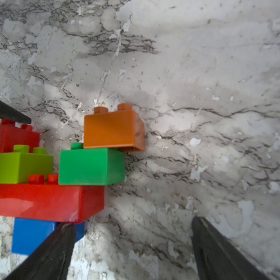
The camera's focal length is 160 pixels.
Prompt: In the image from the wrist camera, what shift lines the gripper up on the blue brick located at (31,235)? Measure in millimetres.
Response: left by 62, then down by 5

